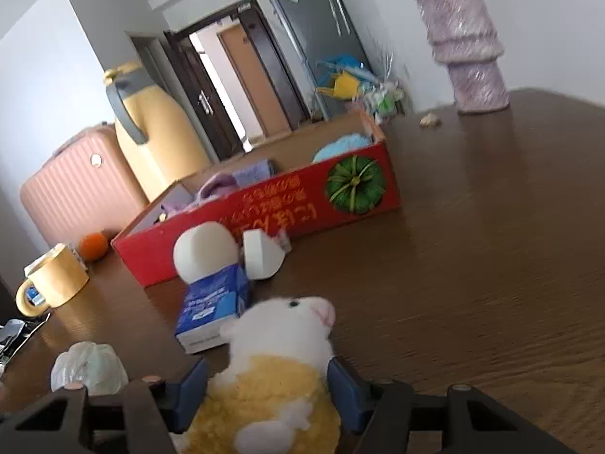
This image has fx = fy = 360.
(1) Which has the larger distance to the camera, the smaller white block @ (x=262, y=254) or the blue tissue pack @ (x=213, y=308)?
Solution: smaller white block
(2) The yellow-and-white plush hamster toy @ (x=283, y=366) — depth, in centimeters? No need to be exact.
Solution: 14
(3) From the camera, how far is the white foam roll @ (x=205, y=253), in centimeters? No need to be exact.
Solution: 33
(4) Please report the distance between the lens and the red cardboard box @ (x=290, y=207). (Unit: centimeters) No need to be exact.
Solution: 35
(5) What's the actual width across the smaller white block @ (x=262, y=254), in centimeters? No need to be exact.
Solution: 4
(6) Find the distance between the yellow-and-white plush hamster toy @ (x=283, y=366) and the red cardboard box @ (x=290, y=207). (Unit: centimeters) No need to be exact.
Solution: 23
